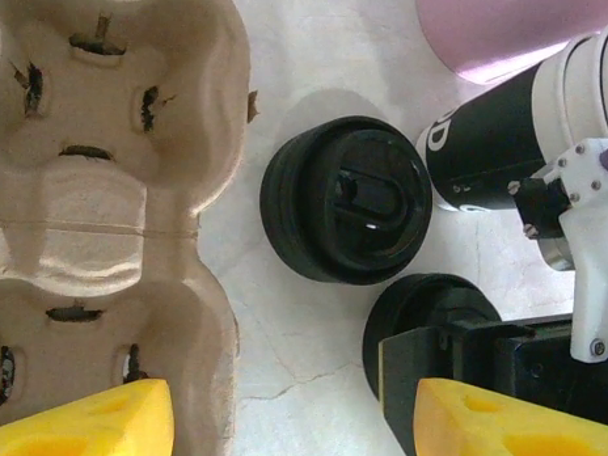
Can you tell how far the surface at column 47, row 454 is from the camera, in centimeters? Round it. It's roughly 7 centimeters from the lens.
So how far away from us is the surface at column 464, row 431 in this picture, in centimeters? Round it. 7 centimeters from the camera.
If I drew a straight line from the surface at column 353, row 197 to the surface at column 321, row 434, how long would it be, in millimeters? ~137 millimeters
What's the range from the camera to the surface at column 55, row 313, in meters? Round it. 0.20 meters from the camera.
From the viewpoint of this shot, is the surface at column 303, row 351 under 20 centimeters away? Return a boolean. false
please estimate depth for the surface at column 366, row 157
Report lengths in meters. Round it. Close to 0.26 meters.
